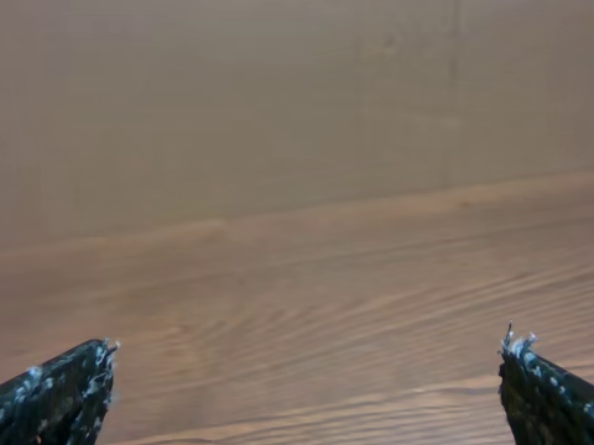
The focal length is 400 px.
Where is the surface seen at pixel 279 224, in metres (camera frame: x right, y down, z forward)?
(-0.026, 0.003, 0.590)

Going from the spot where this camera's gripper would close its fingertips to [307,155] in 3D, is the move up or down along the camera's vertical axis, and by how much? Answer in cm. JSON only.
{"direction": "up", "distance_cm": 13.6}

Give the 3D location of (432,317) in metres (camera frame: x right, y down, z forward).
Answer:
(0.129, 0.090, 0.378)

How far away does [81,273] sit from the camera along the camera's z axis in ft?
1.708

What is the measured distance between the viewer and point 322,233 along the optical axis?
552 mm

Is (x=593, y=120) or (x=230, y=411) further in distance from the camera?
(x=593, y=120)

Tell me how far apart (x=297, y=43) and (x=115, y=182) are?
0.326 metres

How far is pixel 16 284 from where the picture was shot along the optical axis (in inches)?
20.17

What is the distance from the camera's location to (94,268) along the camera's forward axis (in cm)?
52.7

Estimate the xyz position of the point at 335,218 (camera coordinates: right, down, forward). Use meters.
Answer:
(0.057, -0.006, 0.587)

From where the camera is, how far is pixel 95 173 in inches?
23.05

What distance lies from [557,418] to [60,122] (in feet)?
2.061

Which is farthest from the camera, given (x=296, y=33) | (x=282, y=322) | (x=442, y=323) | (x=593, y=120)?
(x=593, y=120)

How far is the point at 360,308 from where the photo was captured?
400mm

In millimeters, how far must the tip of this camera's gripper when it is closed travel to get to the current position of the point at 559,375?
52

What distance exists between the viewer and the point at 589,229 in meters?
0.485

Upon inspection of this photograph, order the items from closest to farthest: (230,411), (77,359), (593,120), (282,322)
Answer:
(77,359), (230,411), (282,322), (593,120)

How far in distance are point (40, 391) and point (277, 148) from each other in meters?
0.547

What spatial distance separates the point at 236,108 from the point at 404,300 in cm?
35.1

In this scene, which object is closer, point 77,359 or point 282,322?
point 77,359

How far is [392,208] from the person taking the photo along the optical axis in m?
0.598

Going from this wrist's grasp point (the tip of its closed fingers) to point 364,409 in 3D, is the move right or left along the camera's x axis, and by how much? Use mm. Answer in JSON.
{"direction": "right", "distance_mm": 48}

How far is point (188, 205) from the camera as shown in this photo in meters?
0.621

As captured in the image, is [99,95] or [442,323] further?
[99,95]

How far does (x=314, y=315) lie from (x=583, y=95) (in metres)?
0.574

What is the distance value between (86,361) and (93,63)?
54.5 cm

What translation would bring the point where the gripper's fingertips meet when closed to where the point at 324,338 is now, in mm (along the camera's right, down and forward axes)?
(23, 72, 273)
